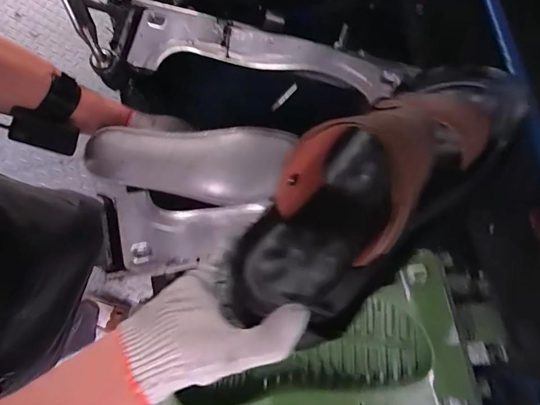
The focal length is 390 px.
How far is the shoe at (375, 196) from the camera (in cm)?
32.3
